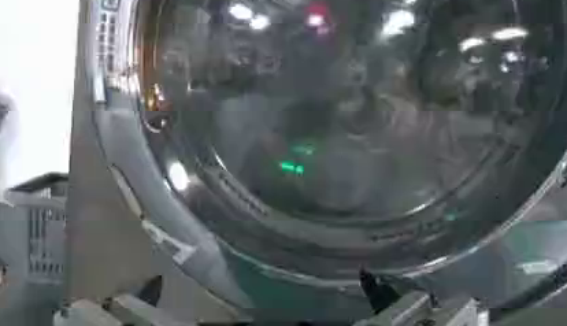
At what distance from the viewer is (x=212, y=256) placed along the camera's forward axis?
0.476 meters

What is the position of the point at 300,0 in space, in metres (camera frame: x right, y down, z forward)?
(0.017, -0.177, 0.503)

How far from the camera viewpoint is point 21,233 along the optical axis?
4.301ft

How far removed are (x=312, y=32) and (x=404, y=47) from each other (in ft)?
0.325

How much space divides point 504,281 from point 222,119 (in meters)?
0.334

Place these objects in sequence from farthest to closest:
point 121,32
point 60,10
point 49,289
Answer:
point 60,10 → point 49,289 → point 121,32

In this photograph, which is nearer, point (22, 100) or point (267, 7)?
point (267, 7)

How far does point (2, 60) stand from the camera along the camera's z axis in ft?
4.911

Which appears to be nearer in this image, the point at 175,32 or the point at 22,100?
the point at 175,32

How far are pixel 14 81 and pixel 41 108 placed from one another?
0.485ft

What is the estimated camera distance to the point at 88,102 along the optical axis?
574 mm

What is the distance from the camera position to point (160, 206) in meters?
0.483

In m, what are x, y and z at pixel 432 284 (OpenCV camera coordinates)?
(0.140, 0.115, 0.442)

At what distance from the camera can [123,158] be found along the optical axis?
1.581ft

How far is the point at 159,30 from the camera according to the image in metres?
0.496

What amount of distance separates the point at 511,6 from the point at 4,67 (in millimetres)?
1585

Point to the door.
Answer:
[363,92]

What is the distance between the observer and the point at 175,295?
0.548 meters
